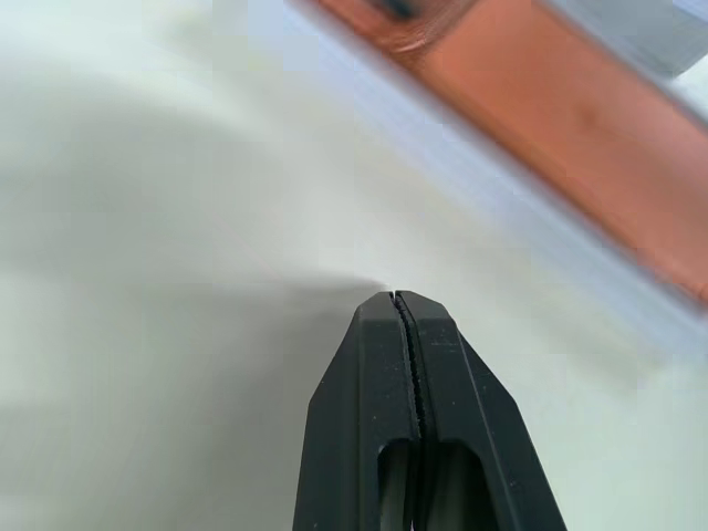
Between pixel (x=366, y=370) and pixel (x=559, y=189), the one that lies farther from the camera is pixel (x=559, y=189).
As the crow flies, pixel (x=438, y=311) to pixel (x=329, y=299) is 0.032 m.
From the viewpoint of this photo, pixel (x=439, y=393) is 0.063 m away.
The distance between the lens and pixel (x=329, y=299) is 0.104 m.
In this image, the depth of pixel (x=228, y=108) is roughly 0.110 m.
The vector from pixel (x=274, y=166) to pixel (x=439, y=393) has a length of 0.071 m.
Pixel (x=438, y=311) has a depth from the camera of 0.080 m.
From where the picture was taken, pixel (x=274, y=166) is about 0.109 m away.
